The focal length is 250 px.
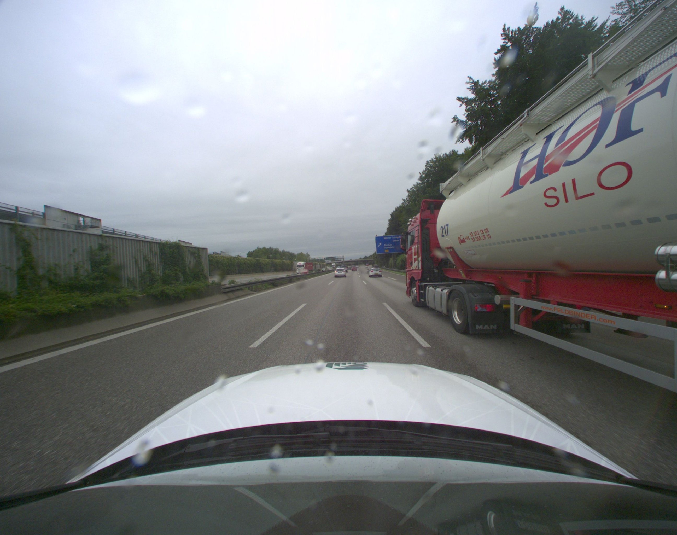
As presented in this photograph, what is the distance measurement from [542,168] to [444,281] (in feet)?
16.9

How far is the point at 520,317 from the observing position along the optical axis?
4297mm

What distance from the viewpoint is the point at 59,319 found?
17.8 feet

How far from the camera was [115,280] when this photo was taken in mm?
7726

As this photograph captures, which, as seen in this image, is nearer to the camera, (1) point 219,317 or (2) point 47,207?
(1) point 219,317

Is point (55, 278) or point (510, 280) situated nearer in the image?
point (510, 280)

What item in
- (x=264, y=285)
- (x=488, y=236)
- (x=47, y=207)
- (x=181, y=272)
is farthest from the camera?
(x=47, y=207)

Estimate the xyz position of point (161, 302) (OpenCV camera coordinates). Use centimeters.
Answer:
(-601, 119, 835)

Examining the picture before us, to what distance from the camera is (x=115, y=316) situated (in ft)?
22.0

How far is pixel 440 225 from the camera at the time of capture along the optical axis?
8.15 m

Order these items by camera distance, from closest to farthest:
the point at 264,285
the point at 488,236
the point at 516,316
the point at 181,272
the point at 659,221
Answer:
1. the point at 659,221
2. the point at 516,316
3. the point at 488,236
4. the point at 181,272
5. the point at 264,285

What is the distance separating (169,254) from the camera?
1020 cm

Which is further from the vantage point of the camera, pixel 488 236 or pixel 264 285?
pixel 264 285

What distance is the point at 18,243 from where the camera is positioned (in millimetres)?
5578

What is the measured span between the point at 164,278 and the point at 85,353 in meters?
5.35

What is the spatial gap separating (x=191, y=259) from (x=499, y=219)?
12161 millimetres

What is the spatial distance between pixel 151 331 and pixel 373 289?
519 inches

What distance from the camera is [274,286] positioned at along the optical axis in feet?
66.8

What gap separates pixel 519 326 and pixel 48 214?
74.7m

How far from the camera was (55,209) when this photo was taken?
4993 centimetres

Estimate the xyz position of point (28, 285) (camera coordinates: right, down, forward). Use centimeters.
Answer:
(-707, 43, 569)

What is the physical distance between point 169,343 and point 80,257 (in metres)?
4.22

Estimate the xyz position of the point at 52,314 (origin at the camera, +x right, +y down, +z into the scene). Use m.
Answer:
(-6.03, 1.00, 5.26)
